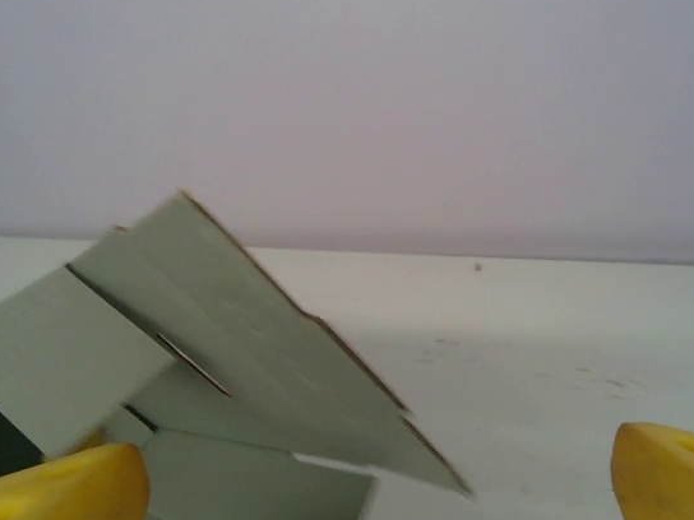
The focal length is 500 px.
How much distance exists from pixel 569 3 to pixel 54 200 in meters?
0.66

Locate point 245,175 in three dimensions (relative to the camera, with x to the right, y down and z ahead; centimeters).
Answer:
(-11.8, -9.9, 58.7)

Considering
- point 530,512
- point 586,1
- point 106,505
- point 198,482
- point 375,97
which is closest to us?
point 106,505

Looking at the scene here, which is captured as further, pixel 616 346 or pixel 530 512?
pixel 616 346

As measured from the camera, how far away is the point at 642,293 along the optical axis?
0.48m

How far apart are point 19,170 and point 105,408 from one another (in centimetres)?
68.6

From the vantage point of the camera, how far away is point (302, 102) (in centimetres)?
51.5

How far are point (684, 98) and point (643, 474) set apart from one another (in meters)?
0.46

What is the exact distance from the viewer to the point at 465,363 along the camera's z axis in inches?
17.05

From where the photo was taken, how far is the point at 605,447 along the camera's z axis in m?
0.35

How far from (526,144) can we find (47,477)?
0.49 metres

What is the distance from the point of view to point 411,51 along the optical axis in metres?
0.46

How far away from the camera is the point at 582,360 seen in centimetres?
42.0

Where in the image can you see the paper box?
[248, 370]

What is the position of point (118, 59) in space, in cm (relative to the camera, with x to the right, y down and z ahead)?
(-24.2, -21.3, 53.5)

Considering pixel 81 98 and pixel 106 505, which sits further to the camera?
pixel 81 98

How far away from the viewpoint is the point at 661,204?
0.49 meters

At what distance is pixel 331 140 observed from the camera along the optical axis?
53.5 cm
